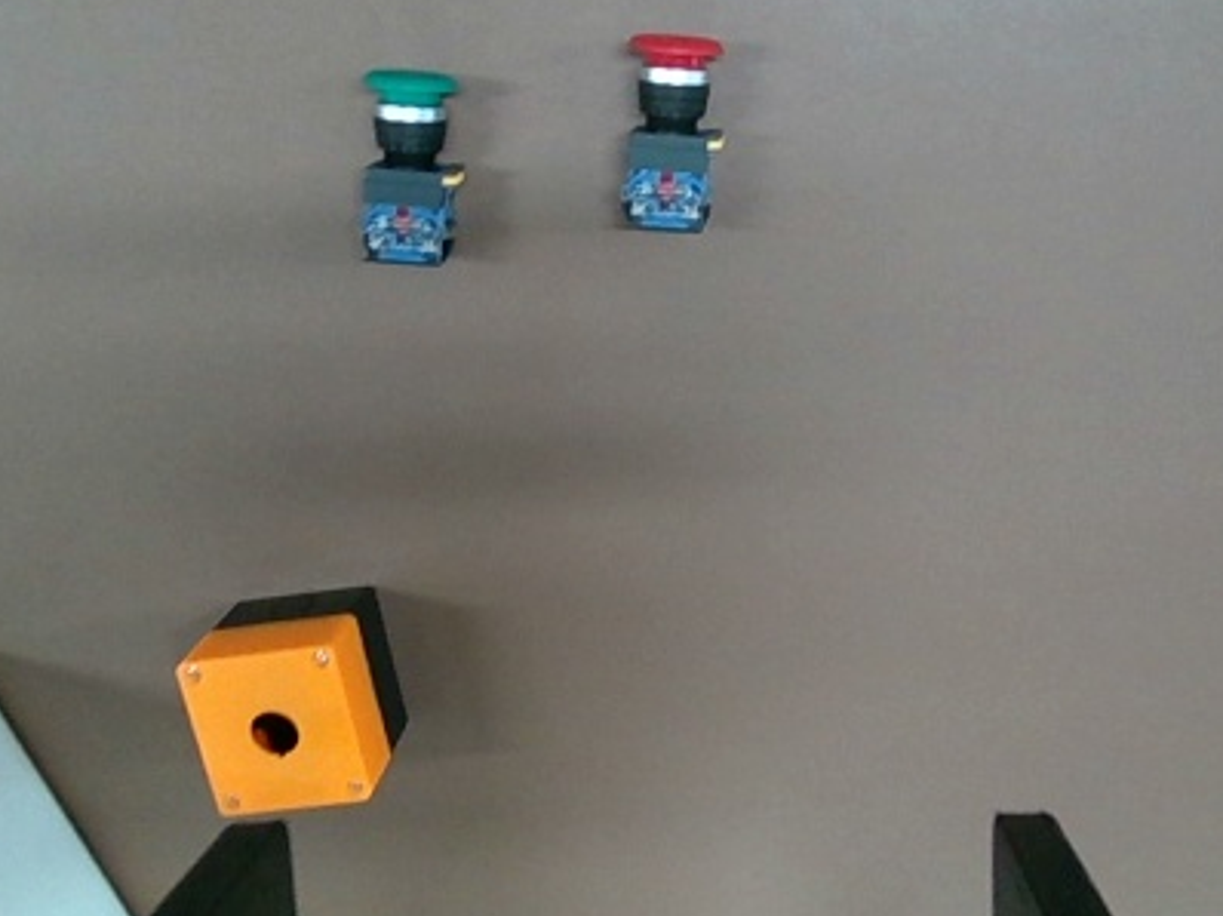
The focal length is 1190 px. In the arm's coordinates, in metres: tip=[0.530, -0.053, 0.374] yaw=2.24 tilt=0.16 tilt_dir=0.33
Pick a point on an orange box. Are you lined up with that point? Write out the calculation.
Orange box: at (296, 708)
Going straight down, the gripper lands at: (732, 315)
Error right in the image ≈ -0.193 m
Error up in the image ≈ -0.161 m
Image right, in the arm's axes = (cos(yaw), sin(yaw)) = (cos(2.24), sin(2.24)) = (-0.620, 0.784)
Image up, in the arm's axes = (-sin(yaw), cos(yaw)) = (-0.784, -0.620)
Move = error right × image right + error up × image up = -0.193 × (-0.620, 0.784) + (-0.161) × (-0.784, -0.620) = (0.246, -0.051) m
Goal = tip + move = (0.530, -0.053) + (0.246, -0.051) = (0.776, -0.104) m
Length of the move = √(0.246² + (-0.051)²) = 0.251 m
Lined up (within 0.02 m)? 0.251 ≥ 0.02, so no
